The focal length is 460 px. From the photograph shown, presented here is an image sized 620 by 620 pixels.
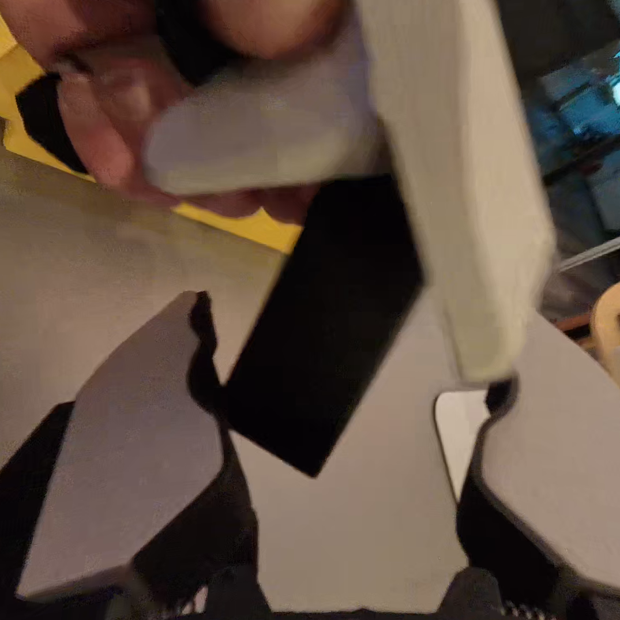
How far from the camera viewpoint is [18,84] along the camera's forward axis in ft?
0.698

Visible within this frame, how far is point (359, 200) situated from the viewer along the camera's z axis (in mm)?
76

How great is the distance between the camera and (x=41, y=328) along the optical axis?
0.763ft

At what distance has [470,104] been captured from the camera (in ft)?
0.178

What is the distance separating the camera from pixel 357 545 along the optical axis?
1.029ft

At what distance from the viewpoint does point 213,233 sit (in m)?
0.332

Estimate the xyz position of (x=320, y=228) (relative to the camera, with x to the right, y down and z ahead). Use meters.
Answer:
(0.002, -0.013, 0.079)

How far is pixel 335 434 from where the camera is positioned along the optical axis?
8.2 cm

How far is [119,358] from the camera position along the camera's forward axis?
0.101 meters

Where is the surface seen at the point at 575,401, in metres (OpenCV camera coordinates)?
(0.051, 0.018, 0.083)

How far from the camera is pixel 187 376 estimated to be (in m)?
0.094
